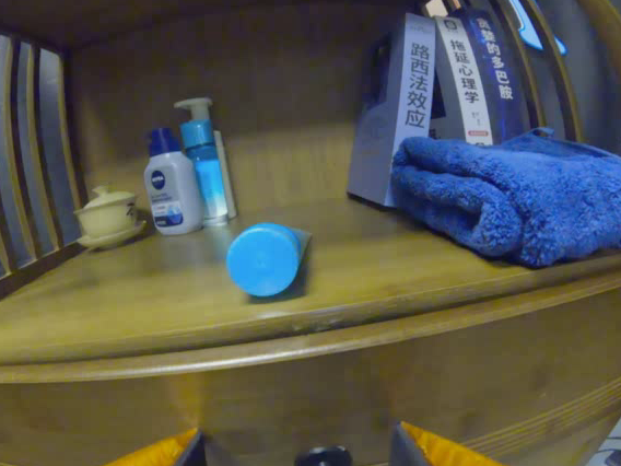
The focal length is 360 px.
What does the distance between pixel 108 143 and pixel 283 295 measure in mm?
425

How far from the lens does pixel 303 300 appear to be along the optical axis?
0.489 feet

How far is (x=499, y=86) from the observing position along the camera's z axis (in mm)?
302

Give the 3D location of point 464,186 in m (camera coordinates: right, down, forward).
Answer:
(0.080, -0.031, 0.178)

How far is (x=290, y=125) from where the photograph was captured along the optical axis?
1.508 feet

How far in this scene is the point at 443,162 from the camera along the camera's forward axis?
209 millimetres

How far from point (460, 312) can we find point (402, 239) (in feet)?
0.33

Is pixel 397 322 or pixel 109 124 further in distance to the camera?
pixel 109 124

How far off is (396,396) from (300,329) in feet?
0.16

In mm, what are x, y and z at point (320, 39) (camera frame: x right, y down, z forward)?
(16, -318, 438)

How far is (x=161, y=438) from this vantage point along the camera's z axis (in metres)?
0.12

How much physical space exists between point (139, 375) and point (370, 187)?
1.049 feet

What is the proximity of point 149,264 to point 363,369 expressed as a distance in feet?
0.67

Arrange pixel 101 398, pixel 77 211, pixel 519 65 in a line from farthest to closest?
1. pixel 77 211
2. pixel 519 65
3. pixel 101 398

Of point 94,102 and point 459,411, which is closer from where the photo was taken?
point 459,411

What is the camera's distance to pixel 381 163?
35.4cm

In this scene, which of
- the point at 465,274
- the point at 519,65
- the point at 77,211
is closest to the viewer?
the point at 465,274

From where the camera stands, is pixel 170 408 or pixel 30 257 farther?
pixel 30 257

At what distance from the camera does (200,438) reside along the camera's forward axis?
0.369 feet

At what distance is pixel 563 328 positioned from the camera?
0.13 metres

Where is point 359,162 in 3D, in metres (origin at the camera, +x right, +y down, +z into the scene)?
(0.060, -0.102, 0.438)

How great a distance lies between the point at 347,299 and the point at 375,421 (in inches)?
2.38

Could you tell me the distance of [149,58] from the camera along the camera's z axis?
41.3 cm
